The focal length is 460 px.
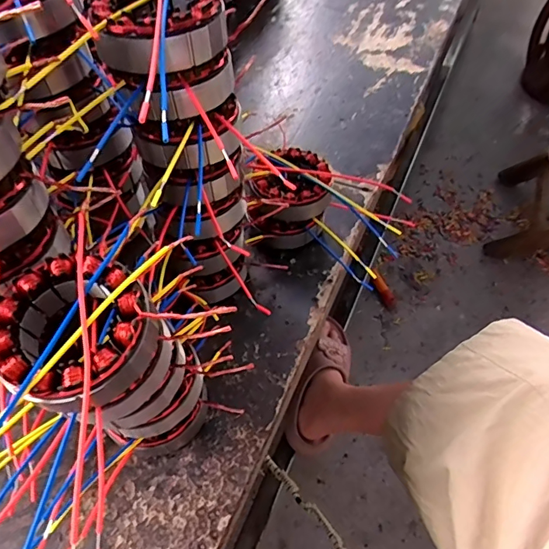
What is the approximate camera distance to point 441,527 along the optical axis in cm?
49.6

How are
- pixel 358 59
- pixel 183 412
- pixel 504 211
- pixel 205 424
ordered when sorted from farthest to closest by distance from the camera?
1. pixel 504 211
2. pixel 358 59
3. pixel 205 424
4. pixel 183 412

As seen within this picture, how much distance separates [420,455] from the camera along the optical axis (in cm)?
55.2

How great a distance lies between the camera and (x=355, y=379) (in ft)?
3.38

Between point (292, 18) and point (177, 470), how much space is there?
84.7cm

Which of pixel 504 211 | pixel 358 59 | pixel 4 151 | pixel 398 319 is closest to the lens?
pixel 4 151

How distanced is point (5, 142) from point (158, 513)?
11.19 inches

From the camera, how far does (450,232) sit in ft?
4.13

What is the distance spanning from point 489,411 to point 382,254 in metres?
0.74

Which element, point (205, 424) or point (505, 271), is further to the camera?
point (505, 271)

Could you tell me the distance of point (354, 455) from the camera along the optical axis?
0.91 m

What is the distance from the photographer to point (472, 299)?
1.12 meters

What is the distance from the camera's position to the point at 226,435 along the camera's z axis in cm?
39.2

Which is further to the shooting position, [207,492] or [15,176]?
[207,492]

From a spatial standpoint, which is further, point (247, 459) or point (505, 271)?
point (505, 271)

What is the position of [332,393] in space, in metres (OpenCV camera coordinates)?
(0.095, 0.195, 0.740)

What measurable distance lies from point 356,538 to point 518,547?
471 millimetres

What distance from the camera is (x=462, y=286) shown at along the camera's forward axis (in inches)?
44.89

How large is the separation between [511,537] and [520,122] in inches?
59.64

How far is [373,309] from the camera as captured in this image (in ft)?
3.65

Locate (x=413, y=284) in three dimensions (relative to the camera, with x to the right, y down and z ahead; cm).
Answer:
(35.0, 2.8, 116.0)

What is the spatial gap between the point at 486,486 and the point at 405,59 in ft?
2.15

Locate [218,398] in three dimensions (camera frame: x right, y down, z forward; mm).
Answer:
(-51, 113, 415)
